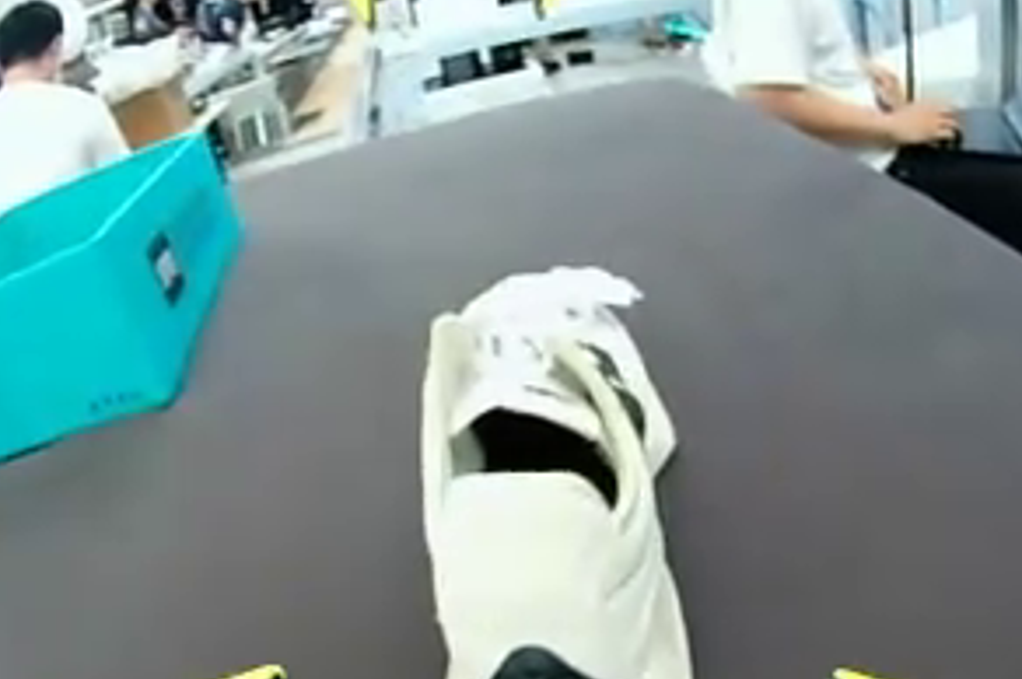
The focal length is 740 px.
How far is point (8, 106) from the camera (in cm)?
114.2
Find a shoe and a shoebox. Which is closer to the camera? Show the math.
Shoe: pixel (547, 673), depth ≈ 20.6 cm
Shoebox: pixel (57, 330), depth ≈ 44.3 cm
Compare the depths: 20.6 < 44.3
Closer: shoe
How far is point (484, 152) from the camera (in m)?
0.87
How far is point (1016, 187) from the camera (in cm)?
108.1
